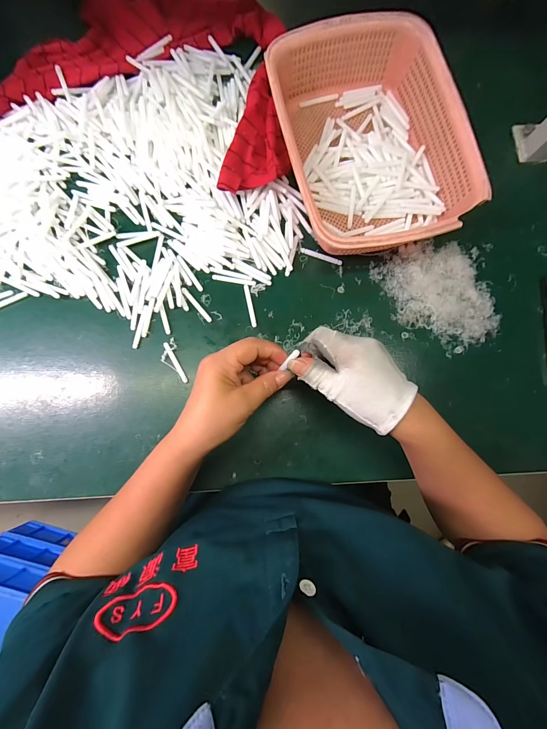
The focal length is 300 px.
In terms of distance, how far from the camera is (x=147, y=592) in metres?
0.199

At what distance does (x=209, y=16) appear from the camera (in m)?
0.426

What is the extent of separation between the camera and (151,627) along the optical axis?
17.7cm

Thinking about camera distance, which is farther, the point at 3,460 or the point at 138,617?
the point at 3,460

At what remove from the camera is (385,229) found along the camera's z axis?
1.333 ft

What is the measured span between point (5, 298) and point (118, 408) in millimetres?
215

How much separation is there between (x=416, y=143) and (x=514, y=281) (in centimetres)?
23.7

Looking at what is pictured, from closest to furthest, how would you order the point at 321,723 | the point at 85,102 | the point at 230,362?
1. the point at 321,723
2. the point at 230,362
3. the point at 85,102

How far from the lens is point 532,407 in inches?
15.31

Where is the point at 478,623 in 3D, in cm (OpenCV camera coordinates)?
(12.6, 15.9, 18.3)

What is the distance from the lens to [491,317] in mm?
393

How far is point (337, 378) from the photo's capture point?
0.912 feet

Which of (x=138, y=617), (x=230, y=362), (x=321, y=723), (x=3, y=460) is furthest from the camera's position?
(x=3, y=460)

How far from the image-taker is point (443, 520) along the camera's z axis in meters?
0.328

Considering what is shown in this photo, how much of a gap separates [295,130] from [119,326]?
37.3 cm

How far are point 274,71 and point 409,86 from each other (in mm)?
195

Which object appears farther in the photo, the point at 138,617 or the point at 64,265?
the point at 64,265

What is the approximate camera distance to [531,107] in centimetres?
43.0

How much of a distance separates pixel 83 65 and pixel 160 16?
129mm

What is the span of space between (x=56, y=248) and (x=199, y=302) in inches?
7.82

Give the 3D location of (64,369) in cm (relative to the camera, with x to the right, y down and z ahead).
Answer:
(-27.1, 0.7, 38.5)

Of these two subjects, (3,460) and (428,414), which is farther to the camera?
(3,460)

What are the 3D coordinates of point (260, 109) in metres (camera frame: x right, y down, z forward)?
(-0.018, -0.346, 0.404)
